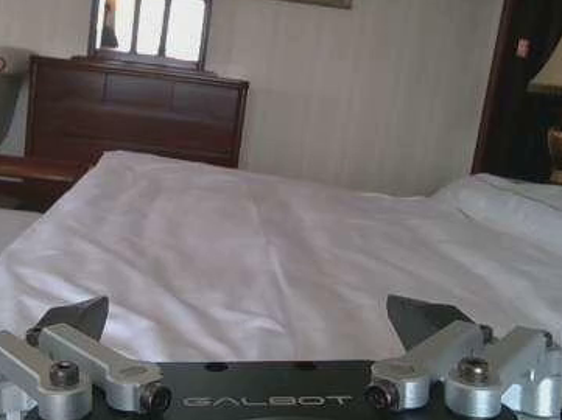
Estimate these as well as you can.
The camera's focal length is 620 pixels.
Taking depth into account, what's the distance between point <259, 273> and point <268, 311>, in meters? Approximately 0.15 m.
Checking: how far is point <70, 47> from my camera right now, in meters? I'd say 3.50 m.
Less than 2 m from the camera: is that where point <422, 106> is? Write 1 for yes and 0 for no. 0
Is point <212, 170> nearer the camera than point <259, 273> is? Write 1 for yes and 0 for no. 0
